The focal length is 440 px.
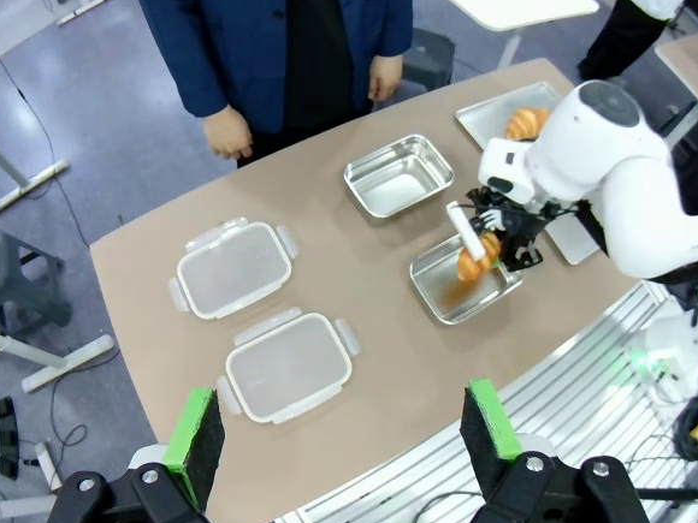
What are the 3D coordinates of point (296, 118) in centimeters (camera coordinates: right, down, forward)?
(-11.0, -30.5, 89.2)

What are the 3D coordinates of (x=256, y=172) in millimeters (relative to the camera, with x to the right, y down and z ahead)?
(-178, -173, 824)

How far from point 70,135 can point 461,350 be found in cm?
221.3

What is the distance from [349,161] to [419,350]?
0.387 metres

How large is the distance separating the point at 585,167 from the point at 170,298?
66.5 centimetres

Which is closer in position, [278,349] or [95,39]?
[278,349]

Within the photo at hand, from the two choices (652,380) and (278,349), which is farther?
(652,380)

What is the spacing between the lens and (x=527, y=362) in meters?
0.705

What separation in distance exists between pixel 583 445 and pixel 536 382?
18.2cm

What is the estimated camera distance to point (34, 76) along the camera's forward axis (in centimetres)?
210.4

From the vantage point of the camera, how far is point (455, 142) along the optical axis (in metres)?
0.878

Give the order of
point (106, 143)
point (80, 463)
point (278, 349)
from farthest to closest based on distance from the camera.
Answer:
point (106, 143), point (80, 463), point (278, 349)

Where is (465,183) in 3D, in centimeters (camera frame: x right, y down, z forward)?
(23.1, -15.6, 83.9)

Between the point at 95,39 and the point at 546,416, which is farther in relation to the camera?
the point at 95,39

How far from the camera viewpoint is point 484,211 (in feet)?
1.701

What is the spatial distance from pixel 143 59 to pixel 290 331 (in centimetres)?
220.2

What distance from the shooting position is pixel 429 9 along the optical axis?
2400mm

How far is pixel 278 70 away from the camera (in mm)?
746

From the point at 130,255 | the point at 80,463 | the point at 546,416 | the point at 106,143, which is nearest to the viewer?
the point at 130,255

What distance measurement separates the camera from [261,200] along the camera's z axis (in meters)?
0.801

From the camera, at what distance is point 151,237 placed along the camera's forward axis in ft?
2.507

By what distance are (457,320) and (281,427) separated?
0.330 metres

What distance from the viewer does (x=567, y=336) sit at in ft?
2.385
